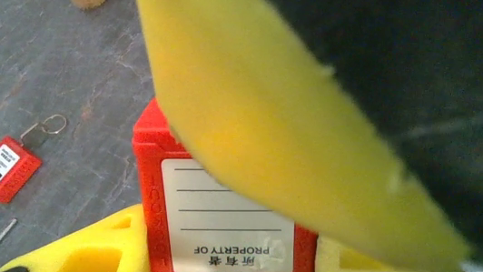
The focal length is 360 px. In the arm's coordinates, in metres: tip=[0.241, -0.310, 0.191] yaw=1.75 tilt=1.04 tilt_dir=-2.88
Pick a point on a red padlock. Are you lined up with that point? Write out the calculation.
Red padlock: pixel (218, 220)
Going straight down, the gripper lands at: (236, 222)
Offset right in the image ≈ 0.000 m
Offset up in the image ≈ -0.005 m
Image right, in the arm's axes = (cos(yaw), sin(yaw)) = (cos(1.75), sin(1.75)) = (-0.178, 0.984)
Image up, in the arm's axes = (-sin(yaw), cos(yaw)) = (-0.984, -0.178)
Move = offset right × image right + offset up × image up = 0.000 × (-0.178, 0.984) + (-0.005) × (-0.984, -0.178) = (0.005, 0.001) m
Goal = tip + move = (0.241, -0.310) + (0.005, 0.001) = (0.246, -0.309) m
Distance to move = √(0.005² + 0.001²) = 0.005 m
Lined up (within 0.02 m)? 0.005 < 0.02, so yes
